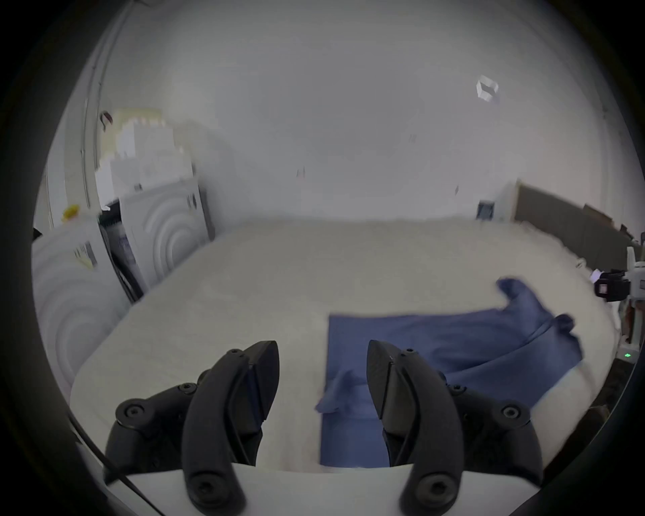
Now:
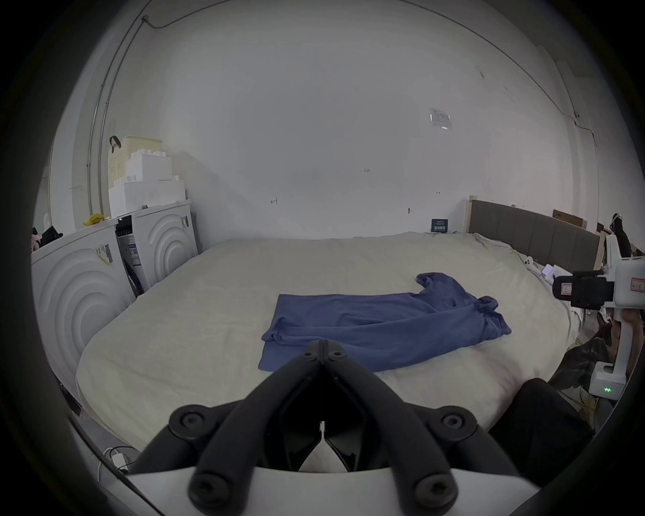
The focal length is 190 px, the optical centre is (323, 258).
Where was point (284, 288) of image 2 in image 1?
[331, 301]
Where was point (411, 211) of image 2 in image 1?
[458, 191]
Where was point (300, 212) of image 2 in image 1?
[333, 187]
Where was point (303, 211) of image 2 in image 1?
[337, 186]
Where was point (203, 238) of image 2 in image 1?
[215, 218]
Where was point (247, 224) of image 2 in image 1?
[267, 201]
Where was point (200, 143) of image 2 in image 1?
[207, 110]
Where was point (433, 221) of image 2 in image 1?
[480, 204]
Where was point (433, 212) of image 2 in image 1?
[480, 193]
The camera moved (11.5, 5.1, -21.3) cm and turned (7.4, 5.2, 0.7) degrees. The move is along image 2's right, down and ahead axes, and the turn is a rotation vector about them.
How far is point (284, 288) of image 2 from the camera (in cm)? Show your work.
In image 1: (331, 301)
Lens distortion: small
With the camera's turn undone = (331, 301) rotated by (-7.4, -5.2, -0.7) degrees = (314, 328)
Shift in y = 328 − 288 = 40 px
Pixels from centre = 328 − 258 = 70 px
Depth = (focal length × move down − pixels from centre × move ahead) ÷ shift = (190 × 5.1 − 70 × (-21.3)) ÷ 40 = (969 − (-1491)) ÷ 40 = 2460 ÷ 40 = 61.5 cm
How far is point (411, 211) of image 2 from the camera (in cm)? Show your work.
In image 1: (458, 191)
Lens distortion: too large to triangulate
Depth ≈ 133.1 cm
